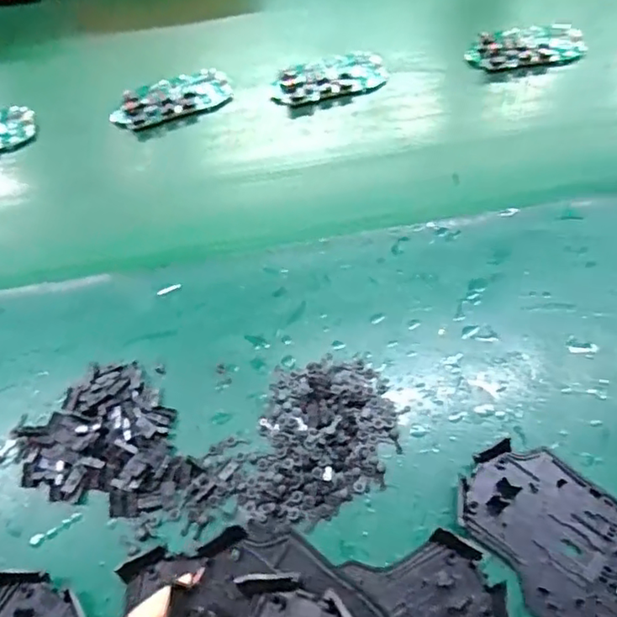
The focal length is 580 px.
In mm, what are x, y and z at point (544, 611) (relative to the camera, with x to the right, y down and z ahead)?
(120, 155, 295)

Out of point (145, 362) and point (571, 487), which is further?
point (145, 362)

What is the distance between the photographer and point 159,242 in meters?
0.420

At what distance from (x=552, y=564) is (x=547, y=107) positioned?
351 mm

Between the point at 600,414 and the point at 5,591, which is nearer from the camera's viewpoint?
the point at 5,591

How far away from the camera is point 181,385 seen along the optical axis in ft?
1.178

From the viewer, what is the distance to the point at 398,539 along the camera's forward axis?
1.040 feet

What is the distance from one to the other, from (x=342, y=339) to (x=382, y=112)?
0.702 ft

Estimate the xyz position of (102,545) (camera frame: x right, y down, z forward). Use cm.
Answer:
(-11.4, 13.1, 31.9)

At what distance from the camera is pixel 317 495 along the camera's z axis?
1.060 ft

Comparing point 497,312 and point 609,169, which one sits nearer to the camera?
point 497,312

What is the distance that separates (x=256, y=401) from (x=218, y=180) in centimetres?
18.6

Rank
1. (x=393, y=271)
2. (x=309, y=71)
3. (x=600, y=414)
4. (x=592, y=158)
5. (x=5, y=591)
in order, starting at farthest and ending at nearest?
(x=309, y=71) > (x=592, y=158) > (x=393, y=271) > (x=600, y=414) > (x=5, y=591)

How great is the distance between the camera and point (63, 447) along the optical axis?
0.340 metres

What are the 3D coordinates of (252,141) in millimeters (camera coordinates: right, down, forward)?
(-45, -135, 466)

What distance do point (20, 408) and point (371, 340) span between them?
224 mm

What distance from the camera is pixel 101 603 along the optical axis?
0.304 m

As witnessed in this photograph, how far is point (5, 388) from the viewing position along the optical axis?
367 millimetres

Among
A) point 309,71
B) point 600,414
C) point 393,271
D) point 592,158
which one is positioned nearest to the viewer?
point 600,414

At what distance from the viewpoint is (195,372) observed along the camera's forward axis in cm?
36.2

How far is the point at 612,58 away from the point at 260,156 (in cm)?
31.4

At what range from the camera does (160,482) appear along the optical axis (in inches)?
12.95

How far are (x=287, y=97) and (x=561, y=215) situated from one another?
9.37 inches
